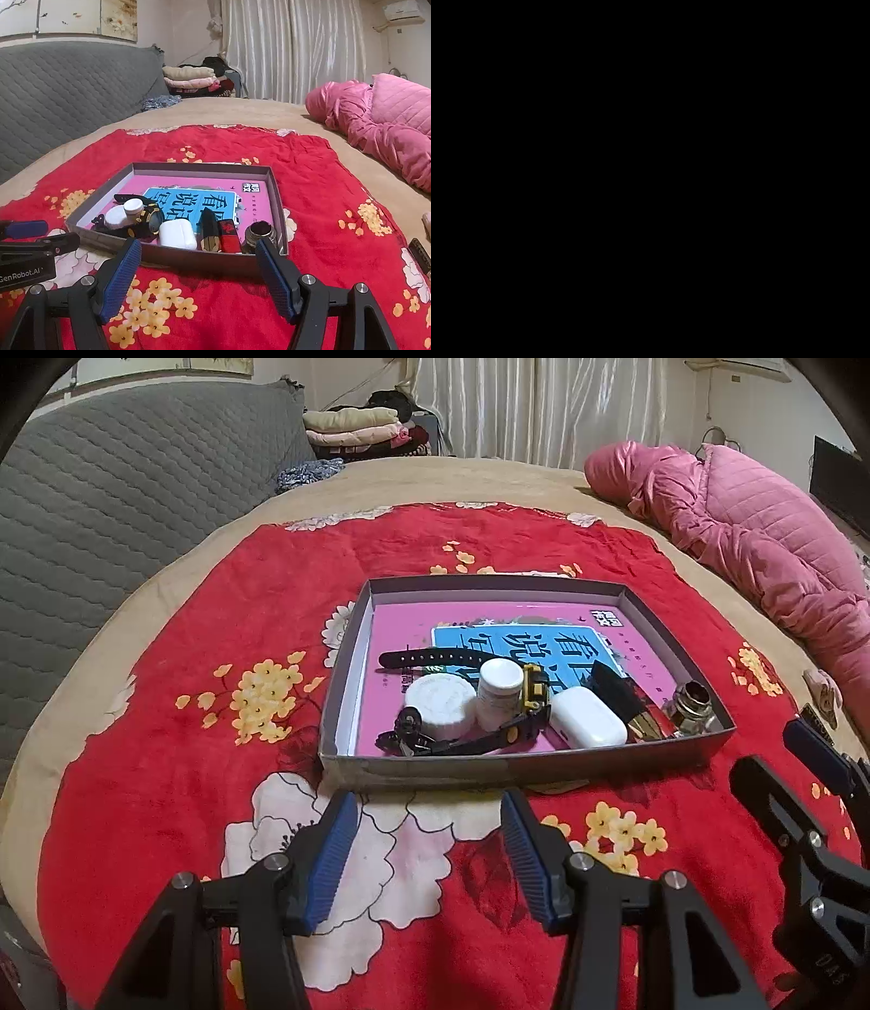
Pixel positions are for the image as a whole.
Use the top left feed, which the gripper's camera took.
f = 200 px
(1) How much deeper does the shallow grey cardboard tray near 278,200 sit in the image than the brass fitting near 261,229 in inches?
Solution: Along the optical axis, the shallow grey cardboard tray near 278,200 is offset behind the brass fitting near 261,229 by 2.7 inches.
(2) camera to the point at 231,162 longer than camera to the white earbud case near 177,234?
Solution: yes
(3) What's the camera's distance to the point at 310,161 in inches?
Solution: The point at 310,161 lies at roughly 18.5 inches from the camera.
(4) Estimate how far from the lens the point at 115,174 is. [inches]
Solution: The z-distance from the camera to the point at 115,174 is 14.3 inches.
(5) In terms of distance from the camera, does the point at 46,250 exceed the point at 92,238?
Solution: no
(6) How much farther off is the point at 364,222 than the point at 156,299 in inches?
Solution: The difference in camera distance, the point at 364,222 minus the point at 156,299, is 3.5 inches.
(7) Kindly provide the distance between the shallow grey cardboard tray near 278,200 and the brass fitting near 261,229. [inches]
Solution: A straight line from the shallow grey cardboard tray near 278,200 to the brass fitting near 261,229 would be 3.3 inches long.
